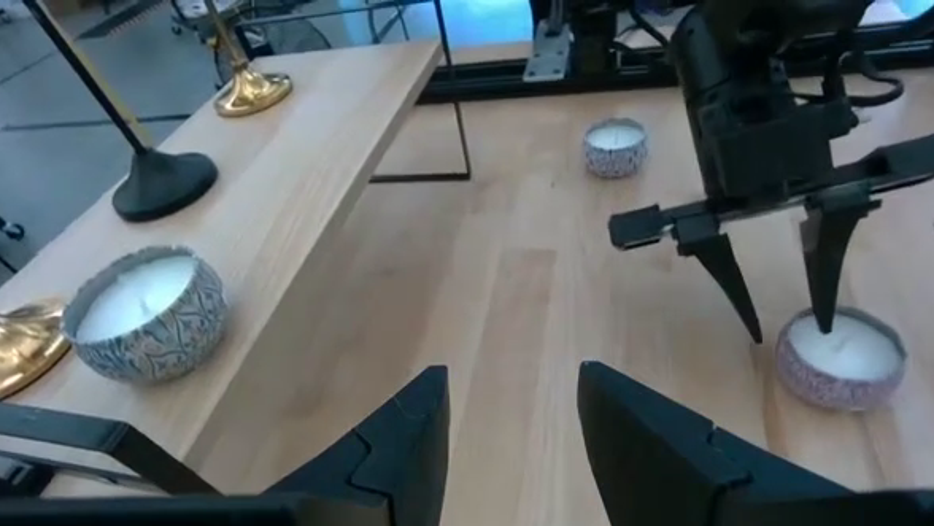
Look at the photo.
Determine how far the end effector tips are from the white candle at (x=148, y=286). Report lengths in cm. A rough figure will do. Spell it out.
nineteen centimetres
